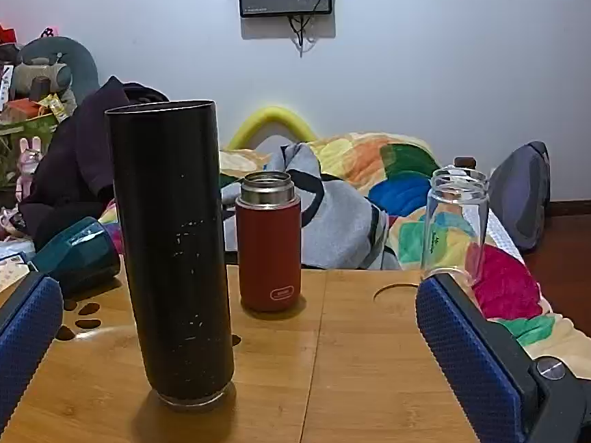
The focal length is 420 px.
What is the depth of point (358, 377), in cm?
28.5
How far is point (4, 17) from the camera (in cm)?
209.8
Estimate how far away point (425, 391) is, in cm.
25.8
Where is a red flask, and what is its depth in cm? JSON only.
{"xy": [269, 207], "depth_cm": 36.8}
